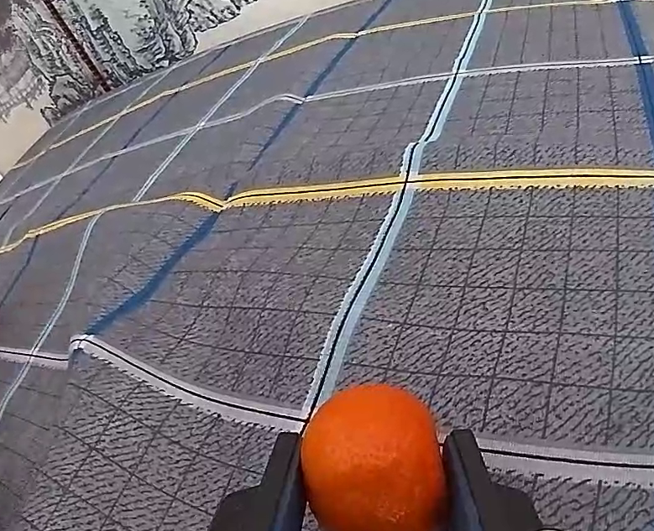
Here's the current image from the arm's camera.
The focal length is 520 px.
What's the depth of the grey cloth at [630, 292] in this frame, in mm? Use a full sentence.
From the viewpoint of this photo, the grey cloth at [630, 292] is 133 mm away.

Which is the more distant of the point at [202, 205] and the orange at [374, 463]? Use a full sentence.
Of the point at [202, 205] and the orange at [374, 463], the camera is farther from the point at [202, 205].

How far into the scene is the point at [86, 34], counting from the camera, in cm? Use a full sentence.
The distance from the camera to the point at [86, 34] is 74.4 cm.

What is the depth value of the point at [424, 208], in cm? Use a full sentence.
The point at [424, 208] sits 19.8 cm from the camera.

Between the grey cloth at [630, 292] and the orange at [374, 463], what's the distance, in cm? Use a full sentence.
The grey cloth at [630, 292] and the orange at [374, 463] sit about 9.4 cm from each other.

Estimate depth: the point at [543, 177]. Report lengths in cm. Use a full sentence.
Relative to the camera, the point at [543, 177] sits at a depth of 18.2 cm.

